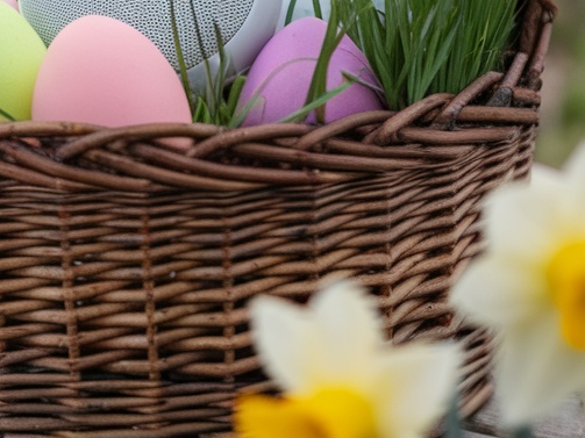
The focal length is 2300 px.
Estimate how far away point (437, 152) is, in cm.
79.0
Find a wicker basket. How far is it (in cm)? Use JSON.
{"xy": [134, 216], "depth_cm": 77.3}
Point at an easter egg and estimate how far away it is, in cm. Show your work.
Location: (106, 77)
Edge pixels: (41, 66), (184, 91)
Apparent size = sqrt((184 - 41)**2 + (91 - 66)**2) = 145 px
Actual size ~ 5.1 cm
Distance = focal length * actual size / apparent size = 2300 * 5.1 / 145 = 80.9 cm
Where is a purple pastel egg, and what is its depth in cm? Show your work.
Location: (297, 72)
Edge pixels: (247, 80), (373, 72)
Apparent size = sqrt((373 - 247)**2 + (80 - 72)**2) = 126 px
Actual size ~ 4.6 cm
Distance = focal length * actual size / apparent size = 2300 * 4.6 / 126 = 84.0 cm
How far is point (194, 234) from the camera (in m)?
0.775
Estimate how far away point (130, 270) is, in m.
0.780
